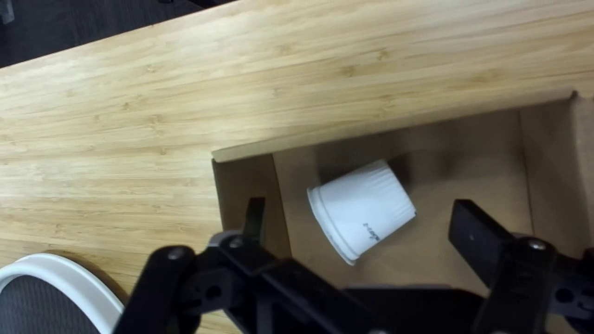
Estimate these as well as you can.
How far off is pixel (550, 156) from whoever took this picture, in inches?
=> 5.6 in, roughly.
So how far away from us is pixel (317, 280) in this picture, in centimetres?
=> 9.0 cm, roughly.
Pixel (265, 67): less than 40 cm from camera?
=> yes
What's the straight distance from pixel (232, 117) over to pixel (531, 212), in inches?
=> About 7.7 in apart.
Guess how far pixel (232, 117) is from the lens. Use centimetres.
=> 25.2 cm or so.
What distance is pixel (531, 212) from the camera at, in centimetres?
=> Estimated at 18.4 cm.
